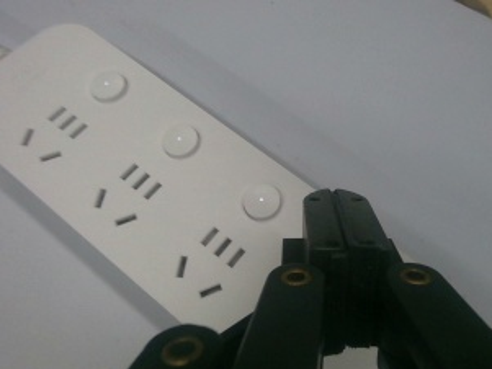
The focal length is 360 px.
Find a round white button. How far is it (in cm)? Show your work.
Position in the image: (262, 201)
Edges: (242, 202), (280, 202)
Apparent size = 280 - 242 = 38 px
Physical size ~ 1.4 cm
Distance from the camera = focal length * physical size / apparent size = 360 * 1.4 / 38 = 13.3 cm
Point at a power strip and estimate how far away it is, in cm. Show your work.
Position in the image: (180, 200)
Edges: (81, 235), (182, 95)
Apparent size = sqrt((182 - 81)**2 + (235 - 95)**2) = 173 px
Physical size ~ 6.7 cm
Distance from the camera = focal length * physical size / apparent size = 360 * 6.7 / 173 = 13.9 cm
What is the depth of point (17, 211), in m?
0.160
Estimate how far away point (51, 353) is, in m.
0.141
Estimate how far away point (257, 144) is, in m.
0.178
